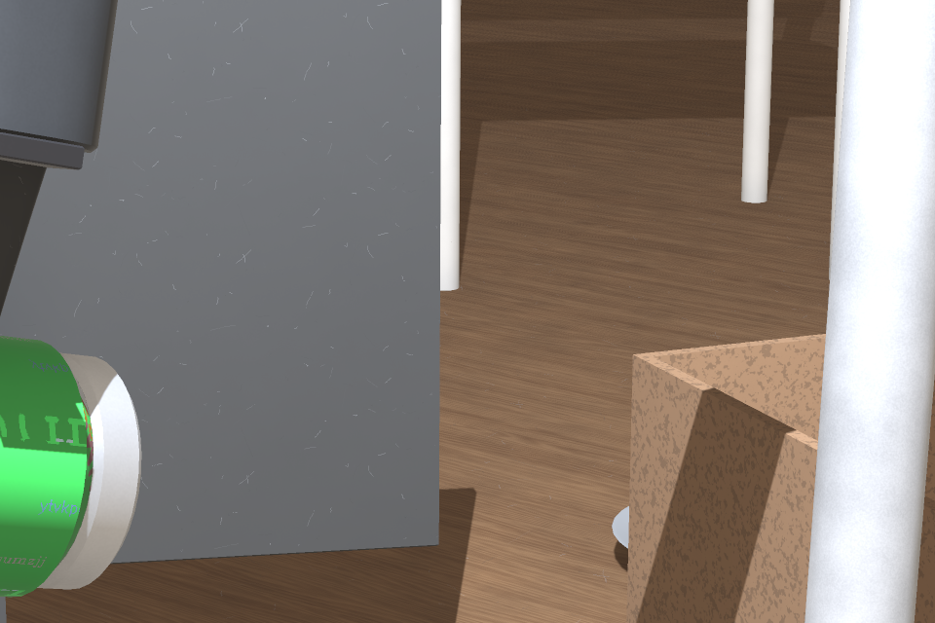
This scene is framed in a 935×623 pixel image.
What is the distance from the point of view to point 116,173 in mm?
1282

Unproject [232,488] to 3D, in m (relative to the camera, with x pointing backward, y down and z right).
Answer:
(-1.332, 0.091, -0.121)

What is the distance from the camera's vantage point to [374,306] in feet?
4.342

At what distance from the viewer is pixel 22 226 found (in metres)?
0.654

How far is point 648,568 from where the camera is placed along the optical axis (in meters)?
1.307

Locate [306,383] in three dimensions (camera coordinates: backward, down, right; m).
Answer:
(-1.326, 0.037, -0.083)

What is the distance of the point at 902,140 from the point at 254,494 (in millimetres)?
512

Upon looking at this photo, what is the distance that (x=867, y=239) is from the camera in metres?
0.937

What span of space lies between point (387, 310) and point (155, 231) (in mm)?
126

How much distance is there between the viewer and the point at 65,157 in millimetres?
640

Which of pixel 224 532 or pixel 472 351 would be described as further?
pixel 472 351

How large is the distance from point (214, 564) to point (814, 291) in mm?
905

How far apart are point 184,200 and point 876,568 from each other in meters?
0.468

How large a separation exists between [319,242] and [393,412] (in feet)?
0.325

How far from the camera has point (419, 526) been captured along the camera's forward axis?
135.7 centimetres

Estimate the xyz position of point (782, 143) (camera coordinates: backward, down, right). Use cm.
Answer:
(-314.9, -20.5, 38.5)

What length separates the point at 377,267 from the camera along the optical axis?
1.319 metres

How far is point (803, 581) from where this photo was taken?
116.5cm

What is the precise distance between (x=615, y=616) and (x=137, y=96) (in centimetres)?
47.9
